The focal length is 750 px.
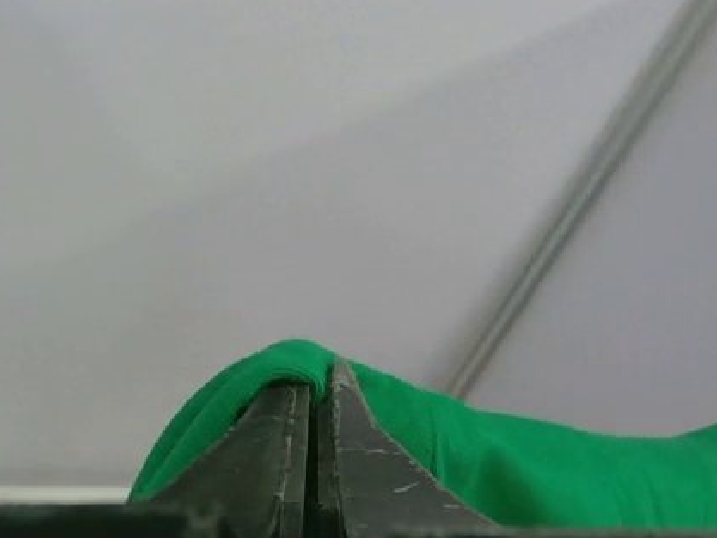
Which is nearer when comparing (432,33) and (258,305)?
(432,33)

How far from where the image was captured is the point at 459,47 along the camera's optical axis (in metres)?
0.832

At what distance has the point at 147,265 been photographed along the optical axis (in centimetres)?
78.9

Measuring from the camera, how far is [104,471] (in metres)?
0.915

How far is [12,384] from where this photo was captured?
78.2 centimetres

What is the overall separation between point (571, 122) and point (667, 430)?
0.410 metres

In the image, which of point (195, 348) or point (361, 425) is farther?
point (195, 348)

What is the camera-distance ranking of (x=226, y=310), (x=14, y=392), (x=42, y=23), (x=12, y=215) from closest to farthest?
1. (x=42, y=23)
2. (x=12, y=215)
3. (x=14, y=392)
4. (x=226, y=310)

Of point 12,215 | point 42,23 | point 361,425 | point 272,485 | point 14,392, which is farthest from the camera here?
point 14,392

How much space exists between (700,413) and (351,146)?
1.746 feet

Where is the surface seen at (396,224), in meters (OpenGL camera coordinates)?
(0.046, 0.056, -0.937)

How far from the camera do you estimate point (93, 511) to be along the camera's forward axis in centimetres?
3.3

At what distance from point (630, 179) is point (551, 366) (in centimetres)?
28.5

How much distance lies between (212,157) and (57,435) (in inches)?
15.04

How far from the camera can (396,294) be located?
1.006 meters

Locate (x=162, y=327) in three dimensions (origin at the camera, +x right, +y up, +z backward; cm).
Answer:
(-22.7, -6.8, -84.5)

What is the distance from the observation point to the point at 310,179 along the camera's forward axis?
2.738 ft

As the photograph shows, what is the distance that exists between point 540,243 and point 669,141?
8.50 inches

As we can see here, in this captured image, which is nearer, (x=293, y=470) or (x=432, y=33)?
(x=293, y=470)

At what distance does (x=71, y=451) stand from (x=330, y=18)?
0.581 m

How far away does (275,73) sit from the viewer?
741 millimetres

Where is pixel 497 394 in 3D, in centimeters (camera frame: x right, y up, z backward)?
(21.2, -19.3, -115.3)

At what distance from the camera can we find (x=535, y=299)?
1.133m
